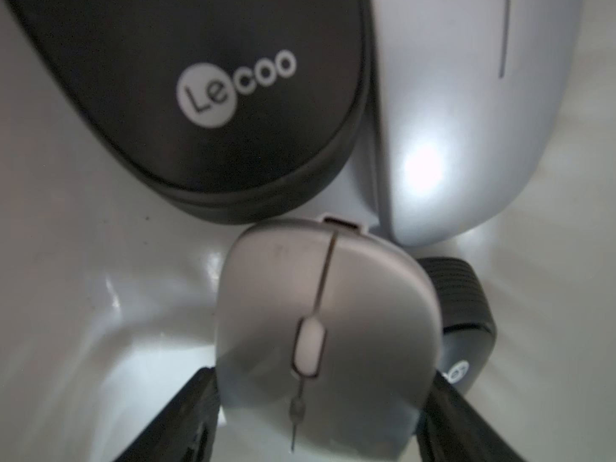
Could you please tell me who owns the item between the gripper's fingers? I'm sorry, but the photo can't tell me who owns it.
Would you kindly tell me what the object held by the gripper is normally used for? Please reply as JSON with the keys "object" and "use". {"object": "computer mouse", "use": "moving the pointer, clicking and scrolling on a computer"}
gripper to the point at (189, 86): go left or go right? left
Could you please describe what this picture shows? A gripper holds a silver-grey computer mouse above a pale surface, next to a black object marked "Lecoo", another silver, rounded object and a small dark object partly hidden behind it.
up or down, gripper frame, gripper line to the point at (189, 86), how far
Answer in cm. up by 8.4 cm
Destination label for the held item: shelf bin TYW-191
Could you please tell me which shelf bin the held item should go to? Shelf bin TYW-191.
